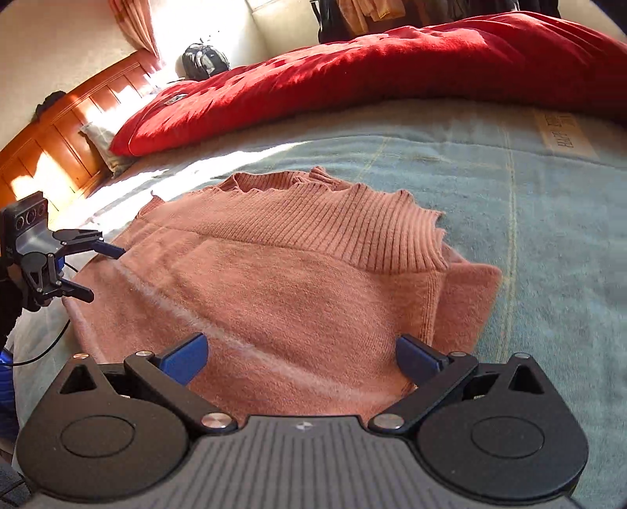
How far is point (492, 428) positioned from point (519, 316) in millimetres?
134

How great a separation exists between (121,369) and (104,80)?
179.2cm

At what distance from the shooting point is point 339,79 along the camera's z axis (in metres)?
0.42

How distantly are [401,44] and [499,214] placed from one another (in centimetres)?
35.6

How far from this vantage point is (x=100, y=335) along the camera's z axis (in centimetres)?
26.0

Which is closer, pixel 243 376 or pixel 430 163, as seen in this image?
pixel 243 376

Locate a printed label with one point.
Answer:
(564, 133)

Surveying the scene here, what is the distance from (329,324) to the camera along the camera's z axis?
0.549 feet

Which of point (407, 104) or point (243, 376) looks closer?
point (243, 376)

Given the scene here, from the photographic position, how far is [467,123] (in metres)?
0.30

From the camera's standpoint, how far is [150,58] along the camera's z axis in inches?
48.71

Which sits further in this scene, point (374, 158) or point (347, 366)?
point (374, 158)

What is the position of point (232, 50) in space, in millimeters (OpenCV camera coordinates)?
(-557, -1714, 1762)

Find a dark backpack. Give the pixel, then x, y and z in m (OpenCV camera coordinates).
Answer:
(206, 61), at (-0.644, -1.377, 1.493)

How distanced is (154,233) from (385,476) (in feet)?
1.30

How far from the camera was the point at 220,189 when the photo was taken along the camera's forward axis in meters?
0.37

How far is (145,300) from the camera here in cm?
25.3

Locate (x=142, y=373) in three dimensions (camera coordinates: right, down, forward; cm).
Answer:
(-4.8, 3.1, 7.4)

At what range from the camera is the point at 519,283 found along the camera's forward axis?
15.6 cm
